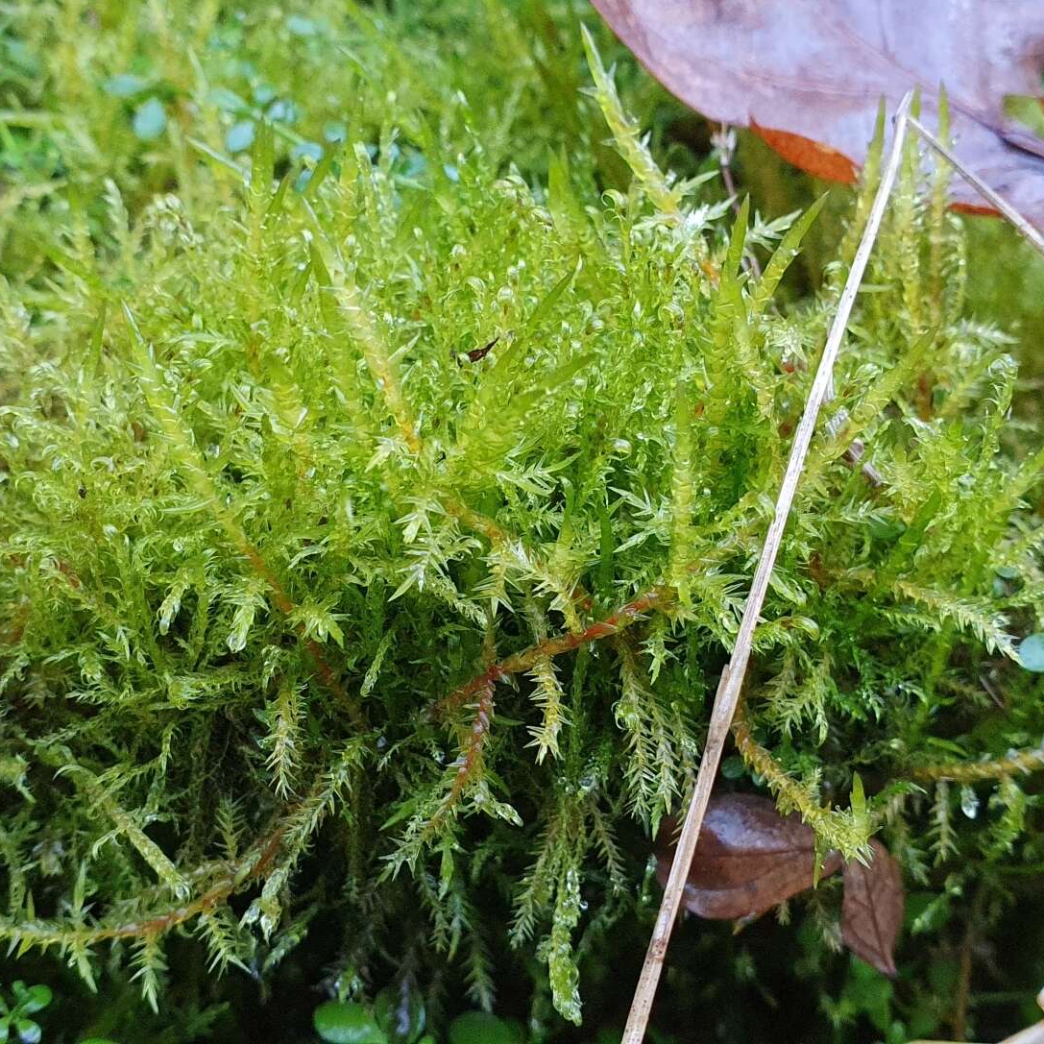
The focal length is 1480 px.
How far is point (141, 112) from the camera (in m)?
0.18
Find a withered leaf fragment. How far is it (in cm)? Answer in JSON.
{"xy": [743, 858], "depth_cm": 12.9}
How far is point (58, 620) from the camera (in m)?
0.13
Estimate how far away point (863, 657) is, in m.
0.13
